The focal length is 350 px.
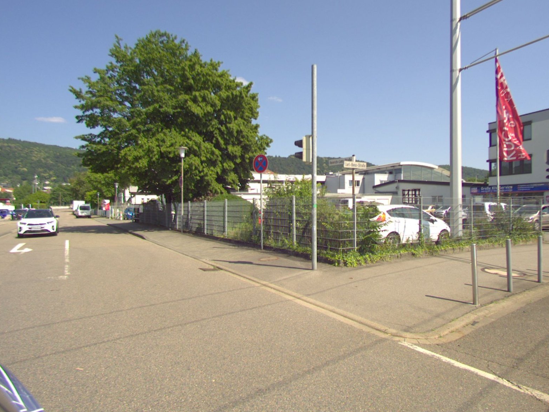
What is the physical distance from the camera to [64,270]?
8.87 meters

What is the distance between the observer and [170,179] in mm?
20873

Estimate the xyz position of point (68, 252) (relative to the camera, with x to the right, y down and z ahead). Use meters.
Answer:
(-7.11, 1.57, 12.47)

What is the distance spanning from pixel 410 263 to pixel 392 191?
51360 millimetres

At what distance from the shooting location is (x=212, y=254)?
11.5m

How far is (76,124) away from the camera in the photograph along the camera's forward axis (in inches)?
837

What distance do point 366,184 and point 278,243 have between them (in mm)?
69037

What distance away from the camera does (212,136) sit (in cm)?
2480

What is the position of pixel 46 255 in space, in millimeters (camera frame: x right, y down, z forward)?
(-7712, 1620, 12198)

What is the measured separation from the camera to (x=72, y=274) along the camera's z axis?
844cm

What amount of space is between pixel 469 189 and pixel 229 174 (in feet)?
113

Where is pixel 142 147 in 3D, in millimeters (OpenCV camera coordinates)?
(-7341, -3142, 19829)

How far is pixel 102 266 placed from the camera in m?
9.47

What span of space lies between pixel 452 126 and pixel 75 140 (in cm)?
2022

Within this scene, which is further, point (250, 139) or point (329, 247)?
point (250, 139)

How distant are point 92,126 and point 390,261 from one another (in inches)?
751

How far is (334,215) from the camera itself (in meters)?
9.63

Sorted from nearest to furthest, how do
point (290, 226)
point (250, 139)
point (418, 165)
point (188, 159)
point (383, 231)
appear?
point (383, 231), point (290, 226), point (188, 159), point (250, 139), point (418, 165)

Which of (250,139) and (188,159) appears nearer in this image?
(188,159)

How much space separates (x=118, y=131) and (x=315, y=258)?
17981mm

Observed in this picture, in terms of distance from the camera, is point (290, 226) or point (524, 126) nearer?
point (290, 226)

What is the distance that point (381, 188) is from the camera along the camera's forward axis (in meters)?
60.0

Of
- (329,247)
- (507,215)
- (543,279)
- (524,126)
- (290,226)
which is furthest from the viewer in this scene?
(524,126)
